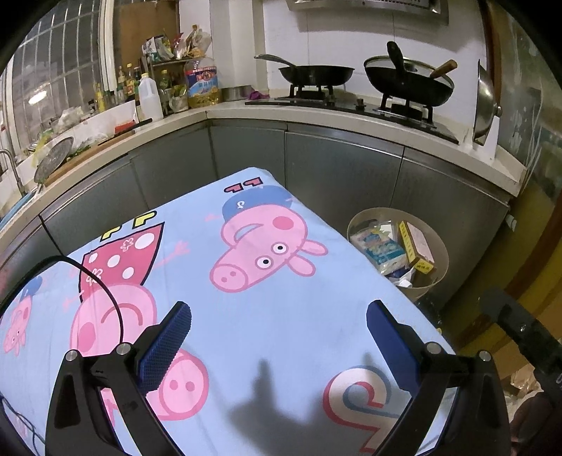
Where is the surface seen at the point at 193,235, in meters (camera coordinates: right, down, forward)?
(-0.140, -0.010, 0.336)

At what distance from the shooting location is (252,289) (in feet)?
0.862

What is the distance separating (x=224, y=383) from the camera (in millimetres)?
180

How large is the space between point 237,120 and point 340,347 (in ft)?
2.627

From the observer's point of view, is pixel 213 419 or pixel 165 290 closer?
pixel 213 419

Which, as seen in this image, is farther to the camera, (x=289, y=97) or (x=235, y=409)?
(x=289, y=97)

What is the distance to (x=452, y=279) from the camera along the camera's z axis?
22.30 inches

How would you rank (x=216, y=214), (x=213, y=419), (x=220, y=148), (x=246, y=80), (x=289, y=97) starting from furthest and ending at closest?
(x=246, y=80) > (x=220, y=148) > (x=289, y=97) > (x=216, y=214) > (x=213, y=419)

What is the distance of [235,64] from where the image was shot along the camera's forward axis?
37.20 inches

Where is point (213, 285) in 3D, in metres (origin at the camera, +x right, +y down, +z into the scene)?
(-0.084, 0.057, 0.267)

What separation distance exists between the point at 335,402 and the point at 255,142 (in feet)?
2.577

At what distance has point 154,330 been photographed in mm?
79

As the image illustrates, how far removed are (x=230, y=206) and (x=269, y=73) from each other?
3.657 feet

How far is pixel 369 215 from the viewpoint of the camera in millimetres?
427

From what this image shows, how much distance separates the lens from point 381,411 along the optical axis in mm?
150

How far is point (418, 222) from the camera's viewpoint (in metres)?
0.395

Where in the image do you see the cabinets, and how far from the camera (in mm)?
(334, 168), 625 mm

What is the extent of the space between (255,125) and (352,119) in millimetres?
356
